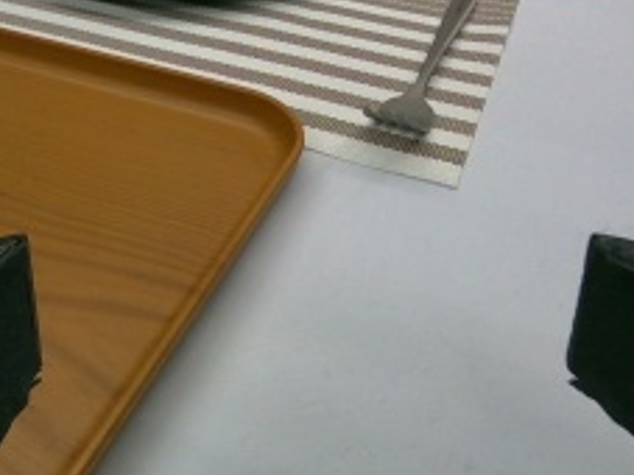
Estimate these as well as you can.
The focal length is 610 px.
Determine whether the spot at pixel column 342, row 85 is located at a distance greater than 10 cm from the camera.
yep
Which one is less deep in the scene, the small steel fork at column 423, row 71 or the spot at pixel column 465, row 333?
the spot at pixel column 465, row 333
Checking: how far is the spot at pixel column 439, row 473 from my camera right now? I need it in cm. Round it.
15 cm
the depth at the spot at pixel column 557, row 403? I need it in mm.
164 mm
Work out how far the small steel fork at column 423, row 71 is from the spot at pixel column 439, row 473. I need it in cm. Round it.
19 cm
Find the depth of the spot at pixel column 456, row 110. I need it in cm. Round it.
27 cm
